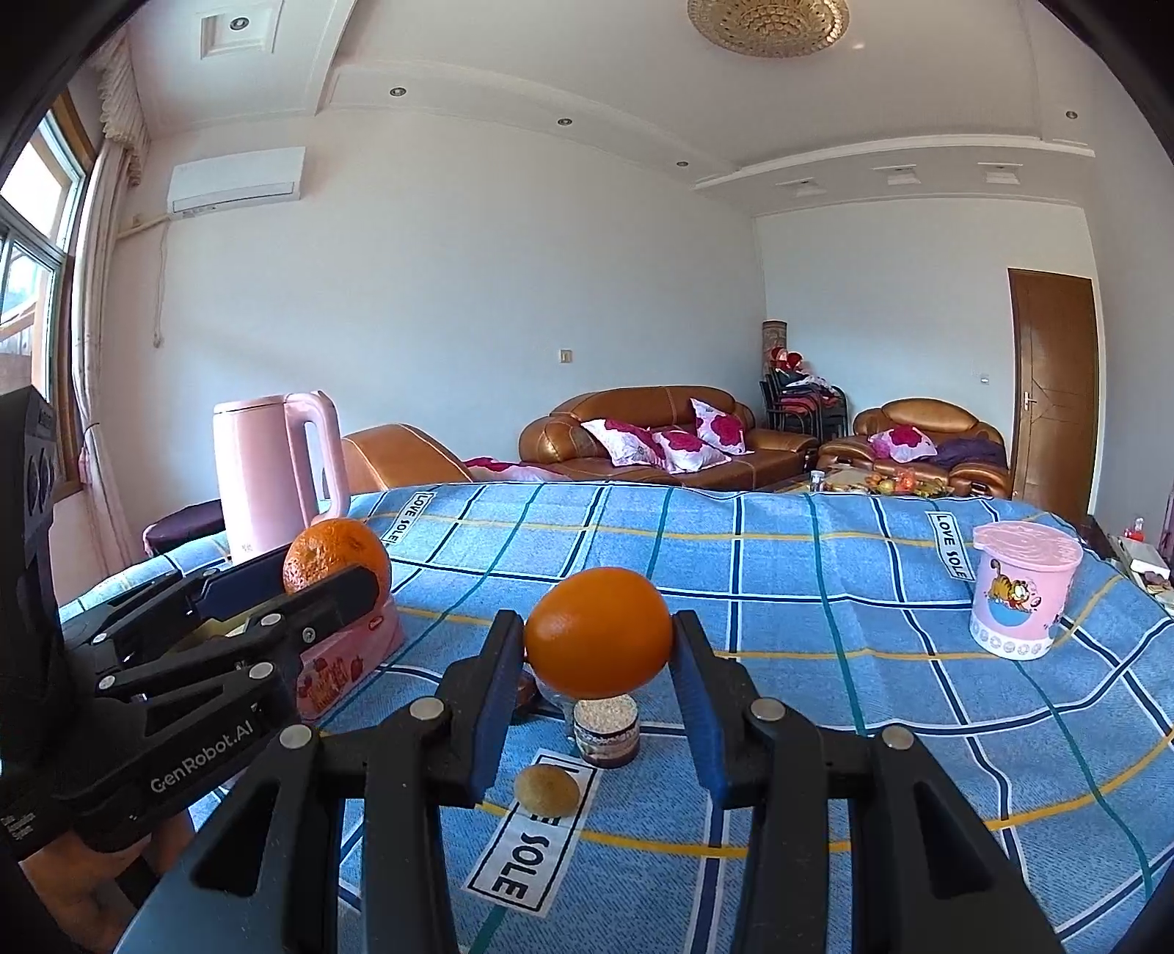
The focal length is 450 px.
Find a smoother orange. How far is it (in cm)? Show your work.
Pixel: (601, 630)
Edge pixels: (534, 671), (663, 598)
Apparent size = √((663 - 534)² + (671 - 598)²) = 148 px
Real size ≈ 3.8 cm
Distance = focal length × real size / apparent size = 450 × 3.8 / 148 = 11.6 cm
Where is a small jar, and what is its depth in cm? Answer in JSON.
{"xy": [605, 723], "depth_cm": 20.2}
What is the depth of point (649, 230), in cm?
312.4
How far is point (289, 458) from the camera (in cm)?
43.7
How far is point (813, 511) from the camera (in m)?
0.417
